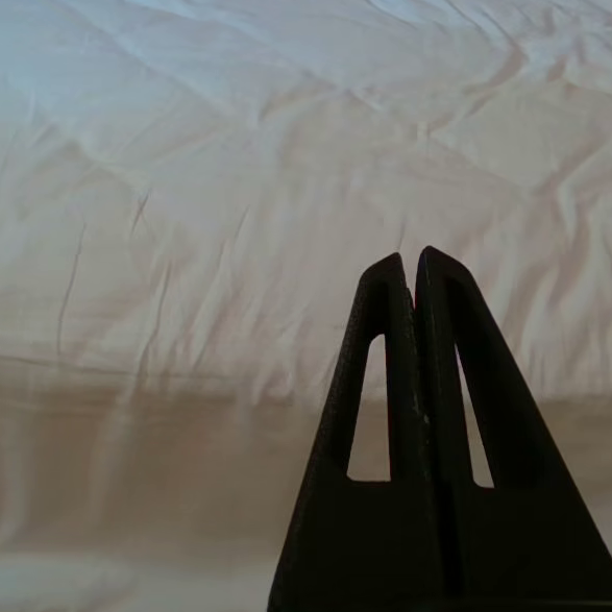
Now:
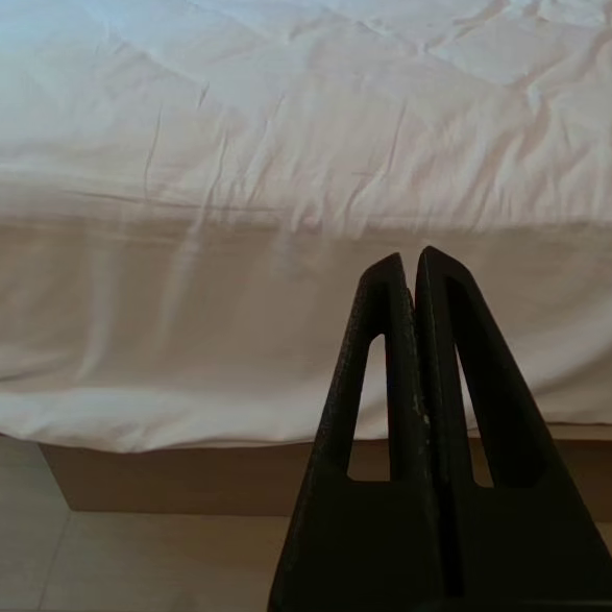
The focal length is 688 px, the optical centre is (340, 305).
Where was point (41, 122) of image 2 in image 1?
out of view
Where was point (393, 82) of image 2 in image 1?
[389, 186]
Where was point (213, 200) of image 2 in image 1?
[147, 365]
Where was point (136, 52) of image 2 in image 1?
[62, 142]
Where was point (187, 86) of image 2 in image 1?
[123, 193]
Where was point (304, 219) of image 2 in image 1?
[269, 390]
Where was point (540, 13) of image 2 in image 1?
[567, 76]
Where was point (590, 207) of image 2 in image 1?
out of view
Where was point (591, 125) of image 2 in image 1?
out of view
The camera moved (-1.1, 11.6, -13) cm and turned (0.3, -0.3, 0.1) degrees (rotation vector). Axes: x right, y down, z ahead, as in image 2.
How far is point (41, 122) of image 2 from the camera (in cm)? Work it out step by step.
In image 1: out of view, so can't triangulate
Depth ≈ 54.5 cm
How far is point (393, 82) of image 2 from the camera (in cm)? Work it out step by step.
In image 1: (389, 186)
Lens distortion: small
Without the rotation = (389, 186) rotated by (-0.3, 0.3, -0.1) degrees = (392, 190)
Disparity in y = 190 - 82 = 108 px
Pixels from centre = 190 - 305 = -115 px
Depth = (focal length × move down - pixels from centre × move ahead) / disparity = (688 × 11.6 - (-115) × (-13)) / 108 = (7980.8 - 1495) / 108 = 6485.8 / 108 = 60.1 cm
